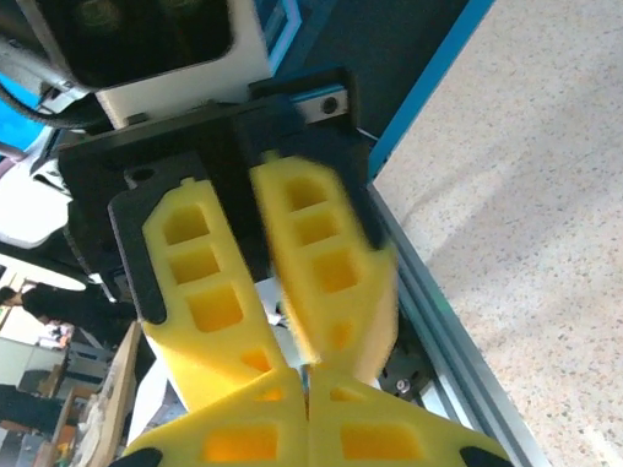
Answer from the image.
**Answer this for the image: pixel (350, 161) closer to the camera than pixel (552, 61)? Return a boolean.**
True

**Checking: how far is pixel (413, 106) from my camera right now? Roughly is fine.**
Roughly 29 in

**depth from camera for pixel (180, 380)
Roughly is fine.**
Roughly 4 in

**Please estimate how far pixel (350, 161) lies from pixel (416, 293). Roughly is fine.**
Roughly 18 in

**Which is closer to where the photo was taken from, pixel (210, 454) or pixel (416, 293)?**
Pixel (210, 454)

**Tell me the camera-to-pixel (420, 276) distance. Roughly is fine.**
Roughly 23 in

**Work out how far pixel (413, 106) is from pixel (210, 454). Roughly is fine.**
Roughly 29 in

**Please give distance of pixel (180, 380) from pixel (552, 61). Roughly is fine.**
Roughly 21 in

